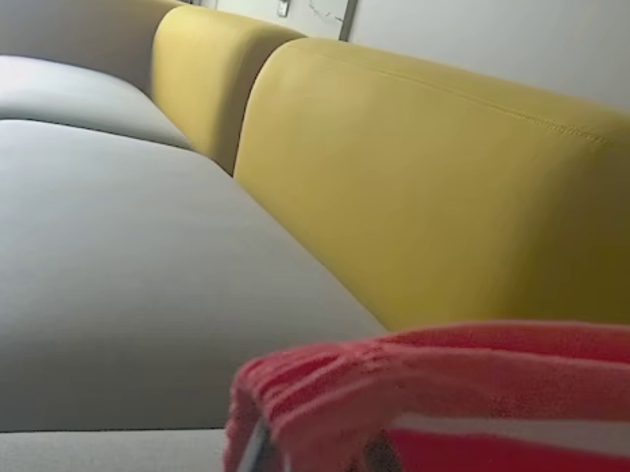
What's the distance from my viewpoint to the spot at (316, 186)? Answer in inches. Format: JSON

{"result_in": 49.7}

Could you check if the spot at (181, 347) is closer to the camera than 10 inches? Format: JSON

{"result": false}

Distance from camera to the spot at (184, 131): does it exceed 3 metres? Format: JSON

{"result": false}

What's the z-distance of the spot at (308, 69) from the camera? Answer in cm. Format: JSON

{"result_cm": 142.0}

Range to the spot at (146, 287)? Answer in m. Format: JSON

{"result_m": 0.756}

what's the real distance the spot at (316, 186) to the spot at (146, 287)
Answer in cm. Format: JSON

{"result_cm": 56.1}

